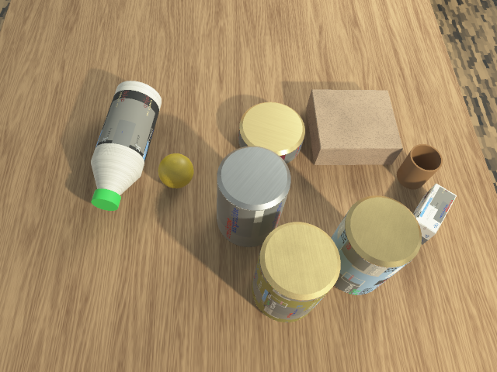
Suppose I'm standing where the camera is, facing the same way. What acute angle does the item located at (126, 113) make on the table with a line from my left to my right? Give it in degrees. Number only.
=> 83
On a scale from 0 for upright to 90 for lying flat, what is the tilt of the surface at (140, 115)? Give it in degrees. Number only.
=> 53
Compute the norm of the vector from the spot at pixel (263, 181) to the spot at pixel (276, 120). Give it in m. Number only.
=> 0.154
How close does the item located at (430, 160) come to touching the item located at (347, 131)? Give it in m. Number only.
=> 0.009
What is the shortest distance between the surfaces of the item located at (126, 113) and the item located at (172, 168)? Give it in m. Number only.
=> 0.018
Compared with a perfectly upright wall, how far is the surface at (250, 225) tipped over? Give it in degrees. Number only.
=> 0
